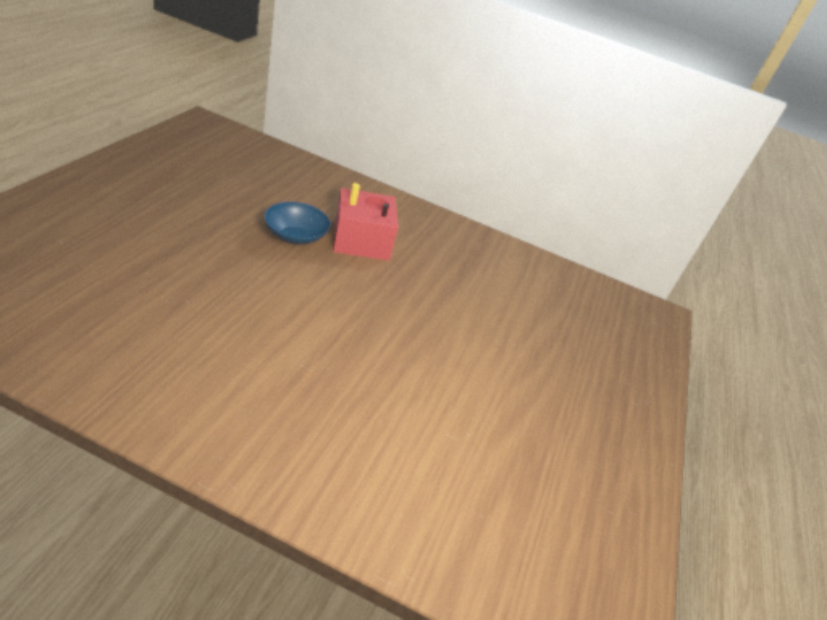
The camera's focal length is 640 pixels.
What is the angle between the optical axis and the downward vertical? 52°
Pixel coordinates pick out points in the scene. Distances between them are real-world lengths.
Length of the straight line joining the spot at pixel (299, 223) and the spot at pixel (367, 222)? 5.2 inches
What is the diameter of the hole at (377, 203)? 1.7 inches
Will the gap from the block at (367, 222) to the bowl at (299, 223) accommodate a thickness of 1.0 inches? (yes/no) No
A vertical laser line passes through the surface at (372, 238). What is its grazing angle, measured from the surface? 0°
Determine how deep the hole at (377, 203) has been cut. 0.5 inches
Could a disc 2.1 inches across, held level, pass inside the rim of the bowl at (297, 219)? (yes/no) Yes
